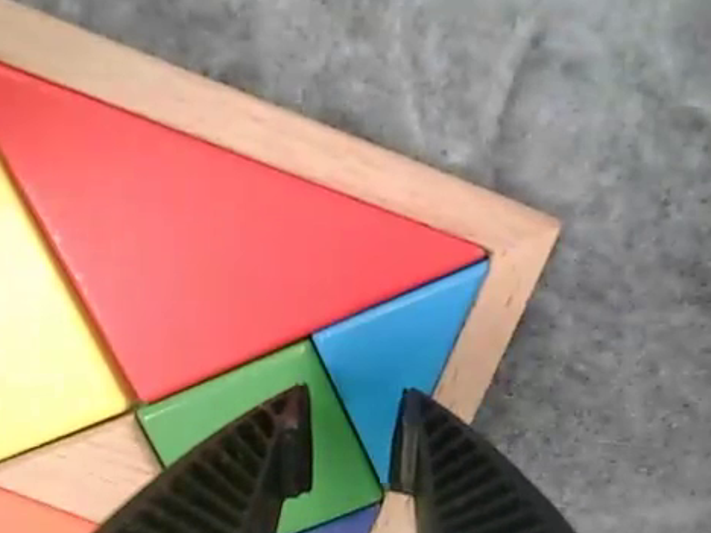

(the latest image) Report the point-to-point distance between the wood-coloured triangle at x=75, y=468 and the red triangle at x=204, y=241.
5.4 cm
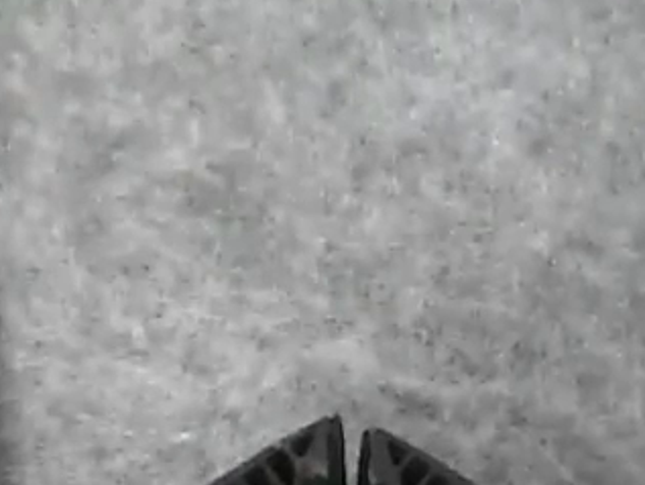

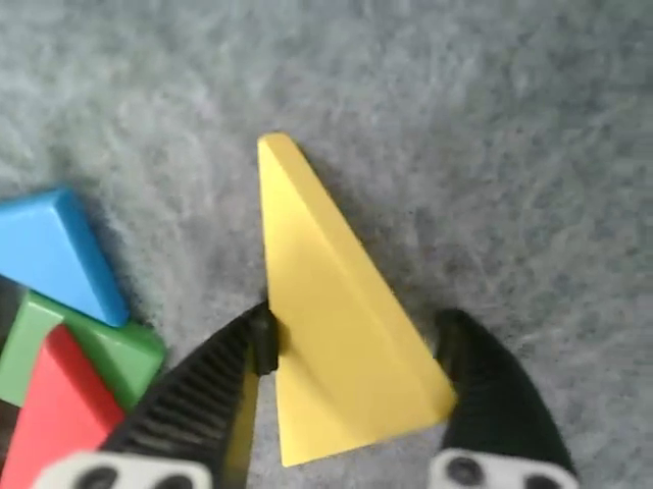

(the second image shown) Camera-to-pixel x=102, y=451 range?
13.6 cm
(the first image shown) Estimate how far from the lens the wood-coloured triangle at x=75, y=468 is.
13.8 cm
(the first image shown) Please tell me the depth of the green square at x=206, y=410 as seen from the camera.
13.5 cm
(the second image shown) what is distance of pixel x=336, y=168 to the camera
14.0 cm
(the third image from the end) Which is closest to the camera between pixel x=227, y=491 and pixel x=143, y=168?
Pixel x=227, y=491
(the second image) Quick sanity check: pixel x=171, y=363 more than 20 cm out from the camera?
No
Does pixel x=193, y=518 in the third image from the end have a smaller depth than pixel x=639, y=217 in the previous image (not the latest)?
Yes
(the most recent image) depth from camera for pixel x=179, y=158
10.0 cm
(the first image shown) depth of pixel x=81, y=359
13.4 cm
